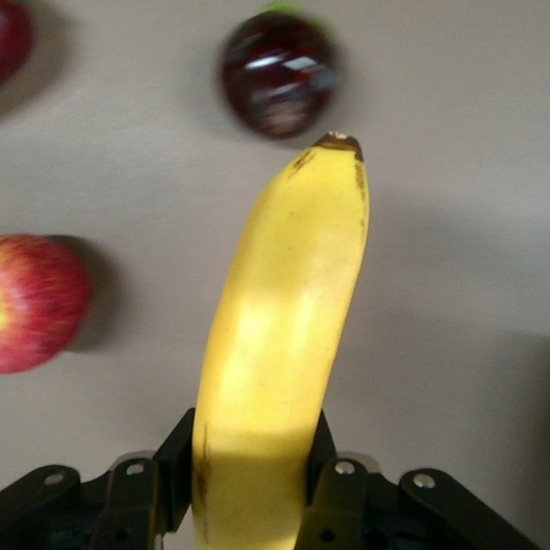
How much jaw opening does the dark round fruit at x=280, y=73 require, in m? Somewhere near 0.056 meters.
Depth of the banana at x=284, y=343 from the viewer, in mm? That's 119 millimeters.
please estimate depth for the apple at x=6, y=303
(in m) Roughly 0.213 meters.
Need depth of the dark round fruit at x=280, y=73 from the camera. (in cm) Estimated at 20.7 centimeters.
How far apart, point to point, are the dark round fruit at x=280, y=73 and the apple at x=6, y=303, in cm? Close to 17.1 centimeters.
